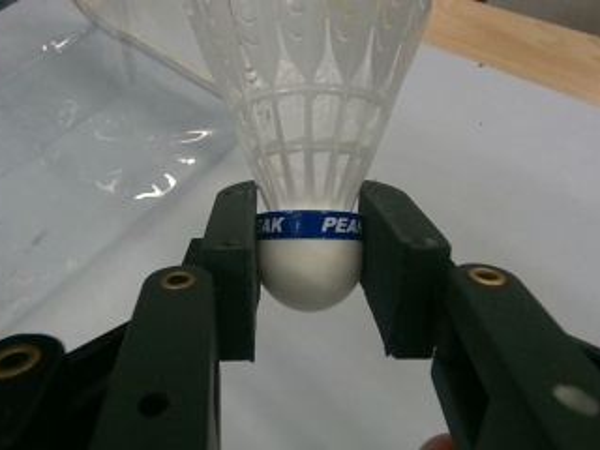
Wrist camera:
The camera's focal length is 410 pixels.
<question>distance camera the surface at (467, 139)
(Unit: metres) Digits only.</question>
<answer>0.254</answer>
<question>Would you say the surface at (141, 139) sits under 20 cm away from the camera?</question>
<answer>No</answer>
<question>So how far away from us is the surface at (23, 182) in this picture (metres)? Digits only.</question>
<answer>0.259</answer>
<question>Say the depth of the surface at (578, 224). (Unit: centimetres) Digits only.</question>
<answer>22.0</answer>
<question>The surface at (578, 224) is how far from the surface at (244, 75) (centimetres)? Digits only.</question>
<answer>20.9</answer>
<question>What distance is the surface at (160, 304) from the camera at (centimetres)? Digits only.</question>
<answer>6.5</answer>
